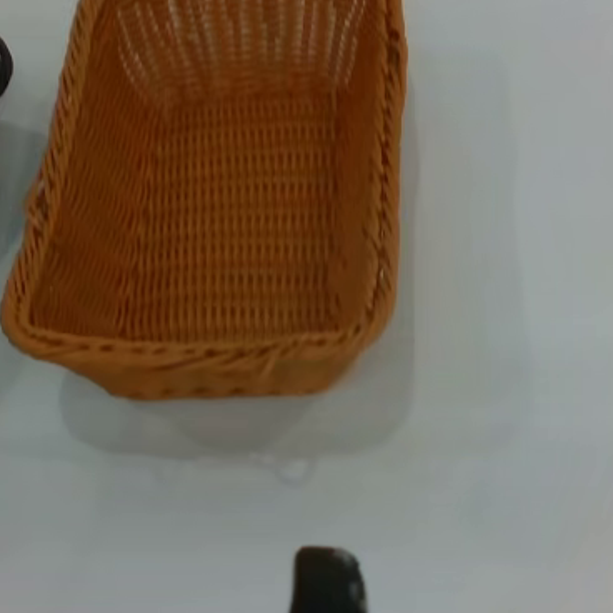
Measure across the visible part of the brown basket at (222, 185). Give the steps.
True size ≈ 19.4 cm
Edge pixels: (45, 155), (398, 185)
Size in the image = √((398 - 45)² + (185 - 155)²) = 354 px
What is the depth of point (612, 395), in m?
0.517
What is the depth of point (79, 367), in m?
0.483
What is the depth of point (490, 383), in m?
0.532
